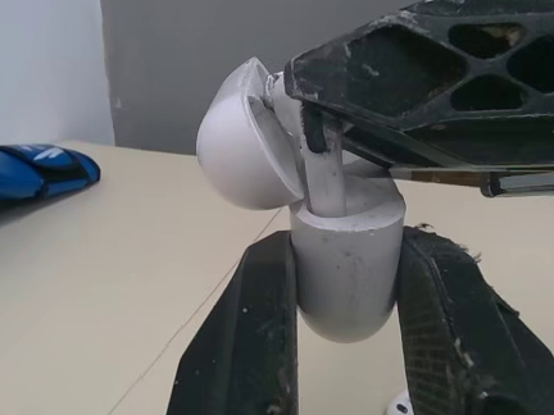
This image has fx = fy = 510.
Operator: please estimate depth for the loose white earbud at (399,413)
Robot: Roughly 0.241 meters from the viewpoint.
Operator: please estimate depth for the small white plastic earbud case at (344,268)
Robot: Roughly 0.081 meters from the viewpoint.
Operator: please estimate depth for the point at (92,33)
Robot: Roughly 0.826 meters from the viewpoint.
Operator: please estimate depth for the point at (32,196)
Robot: Roughly 0.527 meters from the viewpoint.
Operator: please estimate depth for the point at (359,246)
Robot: Roughly 0.079 meters from the viewpoint.
